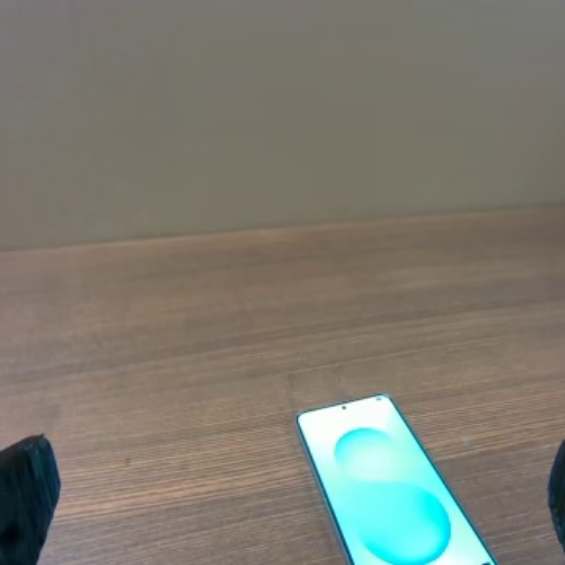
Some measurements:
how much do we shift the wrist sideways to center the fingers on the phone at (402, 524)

right 0.049 m

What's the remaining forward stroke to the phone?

0.115 m

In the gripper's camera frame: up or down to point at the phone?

down

